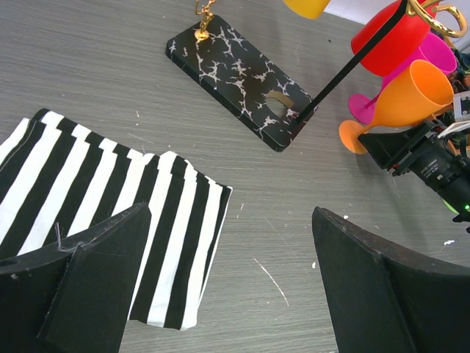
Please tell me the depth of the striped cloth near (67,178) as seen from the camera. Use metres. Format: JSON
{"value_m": 0.348}
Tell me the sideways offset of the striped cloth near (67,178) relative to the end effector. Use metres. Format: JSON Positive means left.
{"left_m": 0.202}
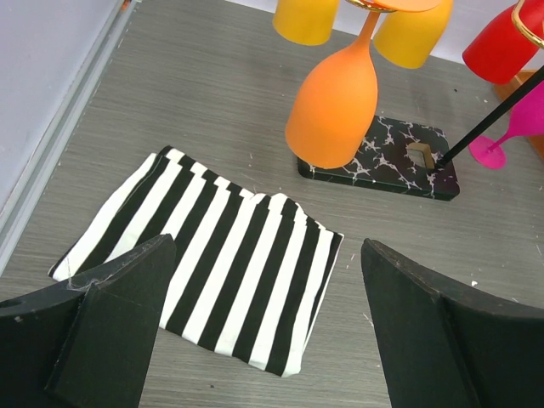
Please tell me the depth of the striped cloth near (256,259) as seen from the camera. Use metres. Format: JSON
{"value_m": 0.411}
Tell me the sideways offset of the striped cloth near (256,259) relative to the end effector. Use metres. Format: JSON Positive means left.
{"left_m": 0.018}
